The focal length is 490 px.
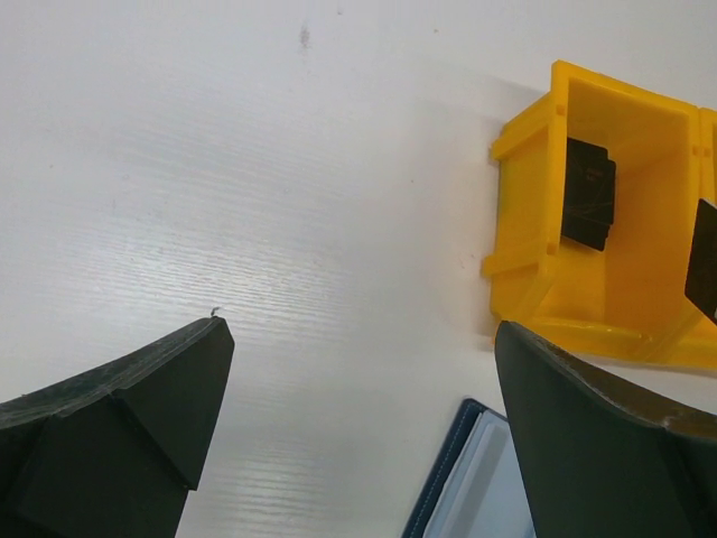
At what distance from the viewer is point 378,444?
1.023 ft

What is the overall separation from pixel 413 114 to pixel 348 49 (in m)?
0.066

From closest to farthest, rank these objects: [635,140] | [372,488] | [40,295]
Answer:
[40,295] → [372,488] → [635,140]

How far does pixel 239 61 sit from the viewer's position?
12.95 inches

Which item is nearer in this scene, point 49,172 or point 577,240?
point 49,172

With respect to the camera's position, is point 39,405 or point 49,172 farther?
point 49,172

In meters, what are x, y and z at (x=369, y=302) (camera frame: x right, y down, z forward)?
(0.007, 0.022, 0.325)

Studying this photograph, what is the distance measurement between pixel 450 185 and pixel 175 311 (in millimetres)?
207

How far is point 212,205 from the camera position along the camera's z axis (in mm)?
309

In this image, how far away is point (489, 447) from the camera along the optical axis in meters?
0.329

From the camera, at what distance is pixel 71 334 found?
276 mm

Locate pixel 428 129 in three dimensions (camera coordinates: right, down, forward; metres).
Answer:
(0.052, -0.103, 0.359)

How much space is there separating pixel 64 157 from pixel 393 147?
0.682 ft

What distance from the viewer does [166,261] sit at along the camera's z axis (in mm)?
296

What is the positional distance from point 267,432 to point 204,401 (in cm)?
17.9

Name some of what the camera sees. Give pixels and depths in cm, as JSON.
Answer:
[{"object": "bare table", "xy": [119, 168], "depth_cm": 29.8}]

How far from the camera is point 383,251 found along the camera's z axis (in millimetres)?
334

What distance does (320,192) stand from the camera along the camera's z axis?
1.079 ft
